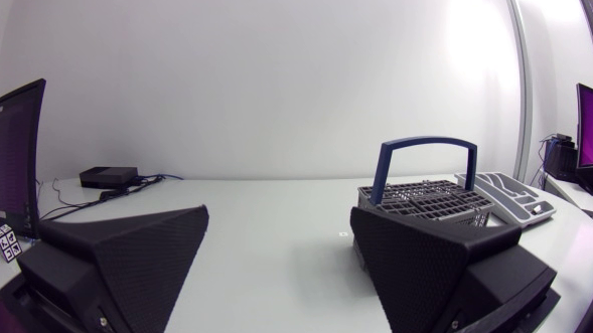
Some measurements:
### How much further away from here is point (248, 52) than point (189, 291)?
I'd say 41.7cm.

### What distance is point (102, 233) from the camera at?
Roughly 4.5cm from the viewpoint.

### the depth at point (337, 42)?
70.9cm.

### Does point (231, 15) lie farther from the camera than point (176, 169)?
No

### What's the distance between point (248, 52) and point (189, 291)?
About 70.6cm.

